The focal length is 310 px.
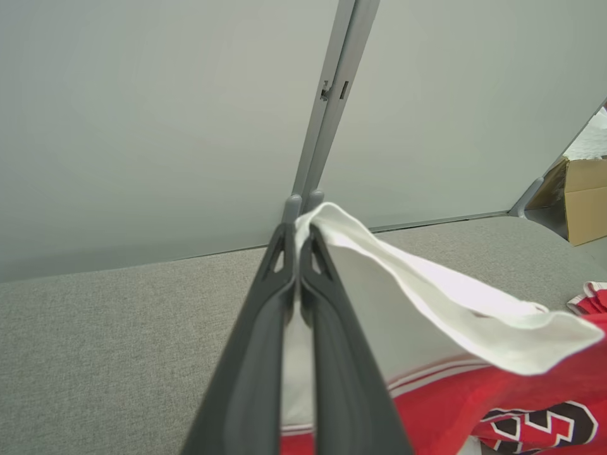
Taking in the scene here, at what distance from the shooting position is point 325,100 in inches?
18.90

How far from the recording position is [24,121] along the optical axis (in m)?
0.328

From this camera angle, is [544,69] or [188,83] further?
[544,69]

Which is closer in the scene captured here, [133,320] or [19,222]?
[133,320]

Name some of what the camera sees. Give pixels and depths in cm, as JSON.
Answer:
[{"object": "grey post", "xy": [332, 95], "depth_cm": 47.9}, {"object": "cardboard box", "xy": [588, 196], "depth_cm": 108.4}]

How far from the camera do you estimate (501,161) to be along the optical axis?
0.796 meters

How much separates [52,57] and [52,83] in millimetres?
28

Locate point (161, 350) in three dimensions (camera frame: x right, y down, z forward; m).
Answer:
(-0.113, 0.098, 0.241)

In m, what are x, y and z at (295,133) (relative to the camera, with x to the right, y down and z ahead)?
(-0.014, -0.152, 0.499)

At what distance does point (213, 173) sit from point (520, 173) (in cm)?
84.3

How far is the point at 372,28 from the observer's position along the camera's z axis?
428 millimetres

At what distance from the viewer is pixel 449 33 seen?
48.3 cm

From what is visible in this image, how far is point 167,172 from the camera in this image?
45.5 cm

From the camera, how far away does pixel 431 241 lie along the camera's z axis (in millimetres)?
431

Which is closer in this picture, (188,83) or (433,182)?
(188,83)

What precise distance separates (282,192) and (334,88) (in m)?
0.203

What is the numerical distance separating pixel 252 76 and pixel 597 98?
895mm

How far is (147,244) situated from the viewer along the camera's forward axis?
21.01 inches
